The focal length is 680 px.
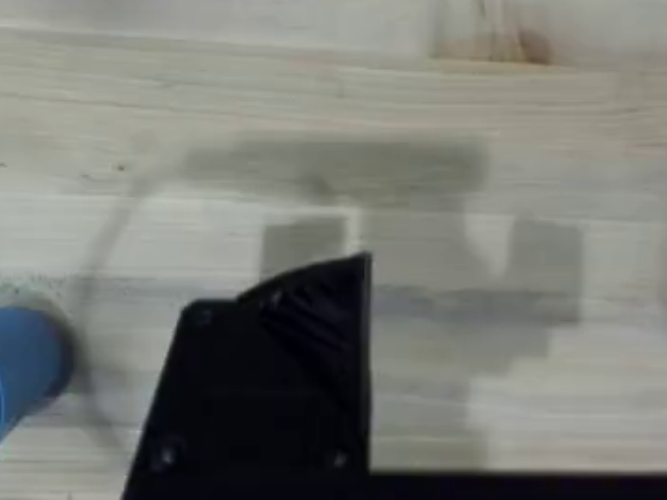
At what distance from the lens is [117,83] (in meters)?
0.397

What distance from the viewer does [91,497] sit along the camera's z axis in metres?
0.415

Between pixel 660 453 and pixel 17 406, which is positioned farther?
pixel 660 453

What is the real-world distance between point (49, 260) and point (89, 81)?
10.5cm

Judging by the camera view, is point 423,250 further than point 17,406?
Yes

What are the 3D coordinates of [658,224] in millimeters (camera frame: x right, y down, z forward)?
(200, -16, 409)

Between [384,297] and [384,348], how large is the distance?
3.1 centimetres

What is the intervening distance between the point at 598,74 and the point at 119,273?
30.7 cm

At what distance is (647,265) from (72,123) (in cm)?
35.1

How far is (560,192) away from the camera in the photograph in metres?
0.406

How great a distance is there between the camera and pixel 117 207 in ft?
1.320

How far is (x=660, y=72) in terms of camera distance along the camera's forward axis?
0.402 meters

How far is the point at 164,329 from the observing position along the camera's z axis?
40.8cm

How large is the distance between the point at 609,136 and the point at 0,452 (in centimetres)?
40.5

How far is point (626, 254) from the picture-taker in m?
0.410

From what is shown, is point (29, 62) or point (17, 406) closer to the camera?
point (17, 406)

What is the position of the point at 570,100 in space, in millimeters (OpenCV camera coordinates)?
(143, -90, 402)

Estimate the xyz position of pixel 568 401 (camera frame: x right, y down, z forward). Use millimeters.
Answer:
(145, 93, 416)

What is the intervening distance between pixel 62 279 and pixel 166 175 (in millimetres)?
84

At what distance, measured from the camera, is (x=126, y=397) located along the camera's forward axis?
16.17 inches

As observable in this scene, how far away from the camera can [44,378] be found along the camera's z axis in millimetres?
364
